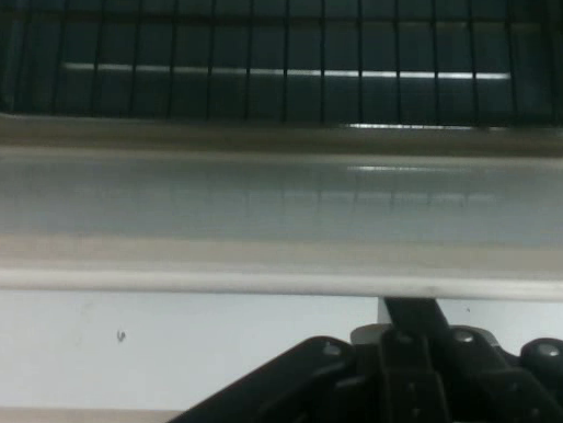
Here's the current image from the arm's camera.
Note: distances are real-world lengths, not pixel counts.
From point (456,9) to point (482,116) it is 7.9 cm.
From where the picture was taken, point (383,68) is about 42.4 cm away.
The actual distance between point (283,26) and point (169,4) is close to 7.7 cm.
The estimated depth of point (283,26) from the camera is 43.3 cm.
The distance between the lens and point (169,4) is 43.9 cm.
In this image, the depth of point (439,132) is roughly 40.7 cm.
Point (482,116) lies at roughly 41.0 cm from the camera.
Point (562,8) is at a depth of 41.9 cm.
